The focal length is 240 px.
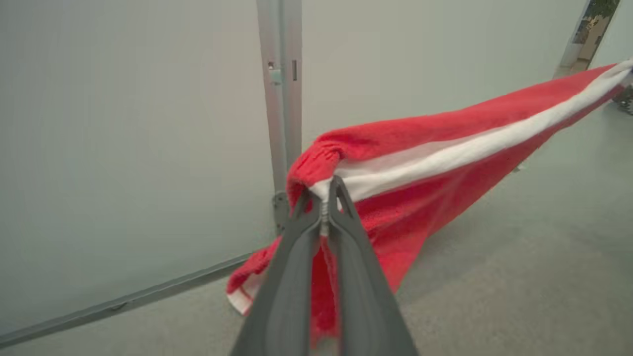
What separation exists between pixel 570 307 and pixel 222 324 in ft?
0.974

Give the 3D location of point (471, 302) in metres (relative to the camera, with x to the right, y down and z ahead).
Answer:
(0.132, 0.114, 0.201)

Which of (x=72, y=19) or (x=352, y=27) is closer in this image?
(x=72, y=19)

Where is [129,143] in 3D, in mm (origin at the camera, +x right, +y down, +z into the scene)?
(-288, -40, 361)

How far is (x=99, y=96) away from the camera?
0.316 metres

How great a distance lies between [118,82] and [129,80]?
1.3 centimetres

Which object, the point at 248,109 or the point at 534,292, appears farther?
the point at 248,109

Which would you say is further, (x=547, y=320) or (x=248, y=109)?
(x=248, y=109)

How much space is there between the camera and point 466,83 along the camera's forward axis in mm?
647

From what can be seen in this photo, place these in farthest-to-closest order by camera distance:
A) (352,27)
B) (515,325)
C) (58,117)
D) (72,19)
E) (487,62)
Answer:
(487,62) → (352,27) → (58,117) → (72,19) → (515,325)

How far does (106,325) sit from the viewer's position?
0.182 m

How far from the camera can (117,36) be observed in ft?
0.962

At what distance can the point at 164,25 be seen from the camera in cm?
31.0

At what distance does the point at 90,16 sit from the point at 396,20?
479mm

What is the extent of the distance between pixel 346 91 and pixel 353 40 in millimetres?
92

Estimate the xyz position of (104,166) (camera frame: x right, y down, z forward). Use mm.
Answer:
(-330, -3, 360)

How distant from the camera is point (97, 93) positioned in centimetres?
31.3

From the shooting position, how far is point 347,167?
0.383 feet

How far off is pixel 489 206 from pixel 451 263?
0.151 m

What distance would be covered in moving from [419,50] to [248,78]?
379 millimetres

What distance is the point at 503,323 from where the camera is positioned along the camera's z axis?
0.184 meters

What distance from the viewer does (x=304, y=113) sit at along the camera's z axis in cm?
47.4

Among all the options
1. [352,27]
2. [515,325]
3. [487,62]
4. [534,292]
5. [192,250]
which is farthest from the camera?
[487,62]
